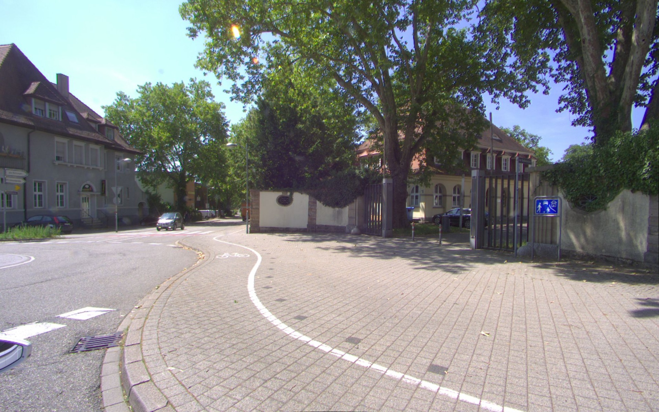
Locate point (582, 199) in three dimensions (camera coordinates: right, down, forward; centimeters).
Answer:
(763, -36, 1016)

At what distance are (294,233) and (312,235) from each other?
2.24m

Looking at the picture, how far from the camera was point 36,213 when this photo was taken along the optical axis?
27.9 metres

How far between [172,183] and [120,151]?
14.1 metres

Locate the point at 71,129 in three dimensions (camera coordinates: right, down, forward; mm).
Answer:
(-23389, -7228, 30485)

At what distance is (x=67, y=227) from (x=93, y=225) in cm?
764

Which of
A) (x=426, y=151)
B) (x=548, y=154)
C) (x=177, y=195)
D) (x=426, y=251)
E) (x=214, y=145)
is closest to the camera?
(x=426, y=251)

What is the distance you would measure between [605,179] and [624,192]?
0.54 m

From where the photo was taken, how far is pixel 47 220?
975 inches

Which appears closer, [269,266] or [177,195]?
[269,266]

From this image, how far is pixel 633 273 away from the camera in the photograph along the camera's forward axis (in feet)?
25.6

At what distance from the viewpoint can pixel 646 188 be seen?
321 inches

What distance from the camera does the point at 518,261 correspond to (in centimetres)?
1024

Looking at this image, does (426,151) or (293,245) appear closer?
(293,245)

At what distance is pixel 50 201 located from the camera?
29.1 m

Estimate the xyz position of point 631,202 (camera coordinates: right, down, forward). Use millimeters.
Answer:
(7825, -241, 8746)

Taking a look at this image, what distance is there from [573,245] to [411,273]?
5.94 metres

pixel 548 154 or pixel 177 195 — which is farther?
pixel 177 195

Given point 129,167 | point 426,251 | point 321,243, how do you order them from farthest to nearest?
1. point 129,167
2. point 321,243
3. point 426,251

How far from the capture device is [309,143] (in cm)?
2228

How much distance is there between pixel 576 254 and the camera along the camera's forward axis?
33.2 ft

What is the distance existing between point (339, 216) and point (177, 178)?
38862mm

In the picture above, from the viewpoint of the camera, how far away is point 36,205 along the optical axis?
28010mm
